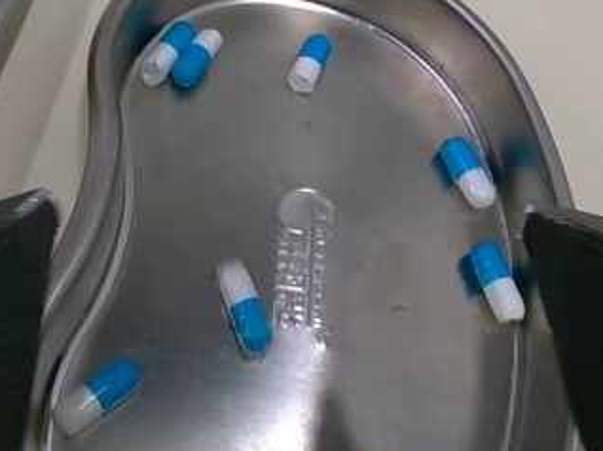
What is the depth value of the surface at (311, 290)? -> Looks like 0.176 m.
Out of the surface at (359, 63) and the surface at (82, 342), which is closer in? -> The closer one is the surface at (82, 342).
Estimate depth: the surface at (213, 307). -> Looks like 0.166 m.
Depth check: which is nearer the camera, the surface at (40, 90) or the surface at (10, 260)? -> It's the surface at (10, 260).
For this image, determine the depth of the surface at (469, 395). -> About 0.174 m from the camera.
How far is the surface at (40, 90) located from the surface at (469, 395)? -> My estimate is 0.128 m.
